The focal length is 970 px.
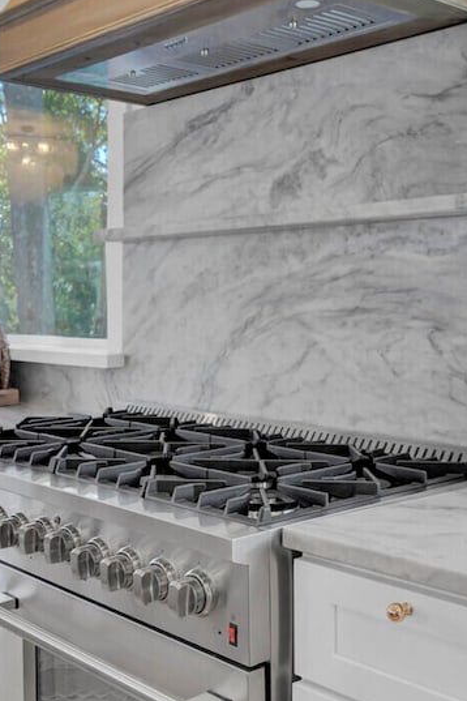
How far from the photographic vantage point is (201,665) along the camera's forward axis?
150 centimetres

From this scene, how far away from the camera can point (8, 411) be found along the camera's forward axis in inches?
116

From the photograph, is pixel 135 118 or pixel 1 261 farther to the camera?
pixel 1 261

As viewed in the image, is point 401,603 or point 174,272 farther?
point 174,272

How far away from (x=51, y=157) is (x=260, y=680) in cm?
222

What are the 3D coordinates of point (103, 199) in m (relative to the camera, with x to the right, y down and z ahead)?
(-0.40, -0.47, 2.99)

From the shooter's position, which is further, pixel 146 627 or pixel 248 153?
pixel 248 153

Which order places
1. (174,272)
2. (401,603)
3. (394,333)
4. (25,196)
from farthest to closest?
(25,196)
(174,272)
(394,333)
(401,603)

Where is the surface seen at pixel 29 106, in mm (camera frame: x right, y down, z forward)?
(-708, -845, 3334)

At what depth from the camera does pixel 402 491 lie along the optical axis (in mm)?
1662

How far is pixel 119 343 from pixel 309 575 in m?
1.51

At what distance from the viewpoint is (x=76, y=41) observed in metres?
1.98

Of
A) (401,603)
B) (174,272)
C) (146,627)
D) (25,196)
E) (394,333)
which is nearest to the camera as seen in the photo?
(401,603)

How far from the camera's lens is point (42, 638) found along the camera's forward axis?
1759 mm

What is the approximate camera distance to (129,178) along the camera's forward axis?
8.82ft

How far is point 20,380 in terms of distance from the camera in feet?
10.6

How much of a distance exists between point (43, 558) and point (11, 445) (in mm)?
331

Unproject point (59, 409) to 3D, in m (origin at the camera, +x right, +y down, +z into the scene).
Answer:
(-0.54, 0.18, 2.98)

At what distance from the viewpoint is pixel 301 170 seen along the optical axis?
7.21 ft

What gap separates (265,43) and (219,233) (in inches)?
19.2

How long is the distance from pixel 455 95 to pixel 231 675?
1.15 m

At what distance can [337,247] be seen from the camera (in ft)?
7.00

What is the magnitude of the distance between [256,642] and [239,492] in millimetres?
268
